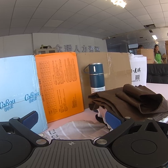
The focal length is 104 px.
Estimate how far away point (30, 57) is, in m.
0.302
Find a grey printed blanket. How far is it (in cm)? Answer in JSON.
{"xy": [80, 127], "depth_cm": 31.9}
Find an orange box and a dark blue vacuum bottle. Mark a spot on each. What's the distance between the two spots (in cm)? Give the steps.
Orange box: at (59, 86), depth ≈ 41.7 cm
Dark blue vacuum bottle: at (96, 77), depth ≈ 41.9 cm
Offset in the image plane ≈ 15.8 cm
Depth offset = 41.9 - 41.7 = 0.2 cm
Distance = sqrt(offset in the image plane^2 + depth offset^2) = sqrt(15.8^2 + 0.2^2) = 15.8 cm
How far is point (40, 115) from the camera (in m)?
0.331
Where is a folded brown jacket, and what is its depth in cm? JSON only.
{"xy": [131, 102], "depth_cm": 23.2}
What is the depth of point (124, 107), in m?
0.223
